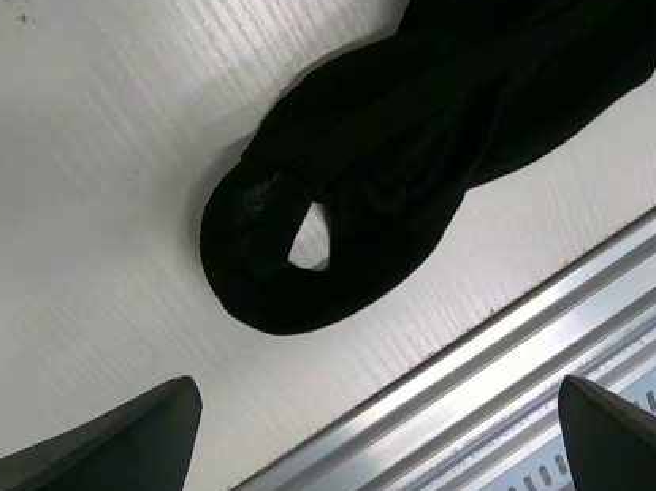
how far is the hand from the black fabric at (530, 26) at the finger tips
A rough figure will do. Answer: 132mm
